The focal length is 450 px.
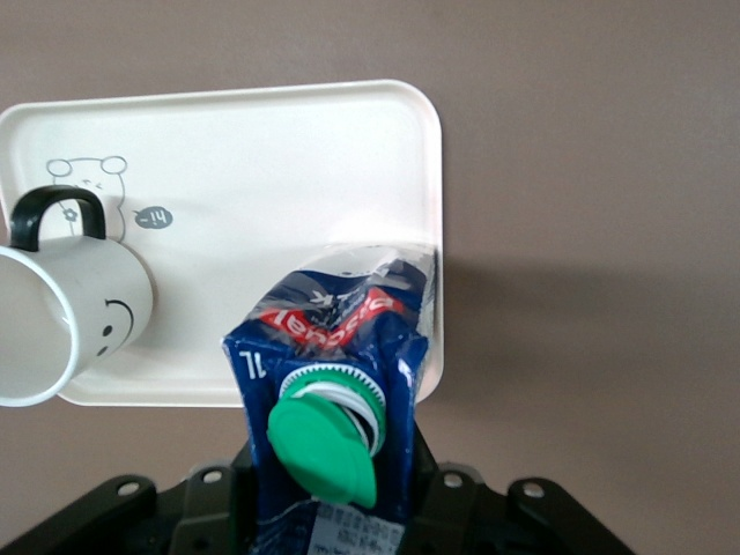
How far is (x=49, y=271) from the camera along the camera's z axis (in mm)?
241

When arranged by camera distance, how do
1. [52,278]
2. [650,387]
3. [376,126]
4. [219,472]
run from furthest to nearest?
[650,387]
[376,126]
[52,278]
[219,472]

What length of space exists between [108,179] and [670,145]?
14.75 inches

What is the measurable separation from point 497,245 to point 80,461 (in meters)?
0.380

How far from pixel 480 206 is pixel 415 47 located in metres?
0.108

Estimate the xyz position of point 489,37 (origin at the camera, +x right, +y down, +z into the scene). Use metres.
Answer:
(0.072, -0.150, 0.275)

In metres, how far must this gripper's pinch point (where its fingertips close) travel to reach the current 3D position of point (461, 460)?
0.208

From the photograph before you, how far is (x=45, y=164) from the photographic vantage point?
312mm

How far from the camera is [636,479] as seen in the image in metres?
0.330

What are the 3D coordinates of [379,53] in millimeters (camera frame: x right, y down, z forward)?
(4, -143, 282)

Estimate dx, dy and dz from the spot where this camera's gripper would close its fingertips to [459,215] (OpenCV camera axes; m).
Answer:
(0.069, -0.102, 0.136)

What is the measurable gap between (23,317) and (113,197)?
0.330 ft

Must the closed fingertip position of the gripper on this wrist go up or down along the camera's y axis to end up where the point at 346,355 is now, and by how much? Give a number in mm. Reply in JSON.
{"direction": "up", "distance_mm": 39}

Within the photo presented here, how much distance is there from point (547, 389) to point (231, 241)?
0.249m

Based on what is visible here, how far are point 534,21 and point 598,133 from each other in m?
0.079

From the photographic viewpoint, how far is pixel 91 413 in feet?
1.181

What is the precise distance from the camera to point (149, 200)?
313mm

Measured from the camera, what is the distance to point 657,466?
32.7 cm

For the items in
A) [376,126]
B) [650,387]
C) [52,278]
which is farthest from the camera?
[650,387]

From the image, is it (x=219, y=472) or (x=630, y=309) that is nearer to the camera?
(x=219, y=472)

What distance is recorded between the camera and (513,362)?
0.319 metres

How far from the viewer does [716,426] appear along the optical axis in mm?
316

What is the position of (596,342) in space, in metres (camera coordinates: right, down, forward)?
(0.156, 0.044, 0.311)

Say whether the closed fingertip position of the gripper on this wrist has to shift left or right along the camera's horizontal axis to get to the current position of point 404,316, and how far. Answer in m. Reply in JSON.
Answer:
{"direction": "right", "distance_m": 0.020}

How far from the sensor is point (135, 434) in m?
0.360

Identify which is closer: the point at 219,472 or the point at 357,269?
the point at 219,472

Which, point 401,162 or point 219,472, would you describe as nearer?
point 219,472
